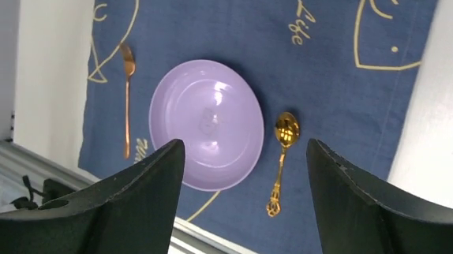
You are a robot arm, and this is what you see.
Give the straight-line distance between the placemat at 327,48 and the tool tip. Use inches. 11.5
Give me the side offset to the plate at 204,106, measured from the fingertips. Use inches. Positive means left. 2.8
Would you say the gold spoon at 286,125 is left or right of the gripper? right
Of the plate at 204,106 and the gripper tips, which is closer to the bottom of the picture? The gripper tips.
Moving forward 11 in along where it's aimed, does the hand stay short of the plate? No.
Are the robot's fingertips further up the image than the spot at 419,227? Yes.
